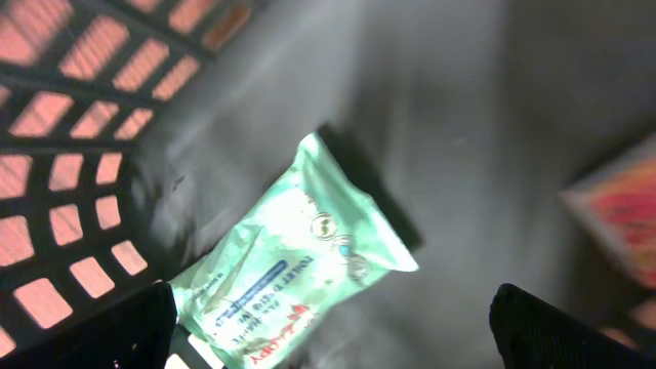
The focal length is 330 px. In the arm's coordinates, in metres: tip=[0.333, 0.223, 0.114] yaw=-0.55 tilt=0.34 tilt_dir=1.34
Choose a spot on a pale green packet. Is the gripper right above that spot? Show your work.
Pale green packet: pixel (313, 245)
Spot straight below the gripper: (345, 234)
Offset right in the image: about -0.017 m
Offset up in the image: about -0.005 m
Image right, in the arm's axes = (cos(yaw), sin(yaw)) = (cos(-0.55), sin(-0.55)) = (0.853, -0.523)
Image up, in the arm's axes = (-sin(yaw), cos(yaw)) = (0.523, 0.853)
Move = offset right * image right + offset up * image up = -0.017 * (0.853, -0.523) + (-0.005) * (0.523, 0.853) = (-0.017, 0.005) m
Target = tip + move = (0.333, 0.223) + (-0.017, 0.005) = (0.316, 0.228) m
Distance to move = sqrt((-0.017)^2 + 0.005^2) = 0.018 m
Lined up (within 0.02 m)? 0.018 < 0.02, so yes
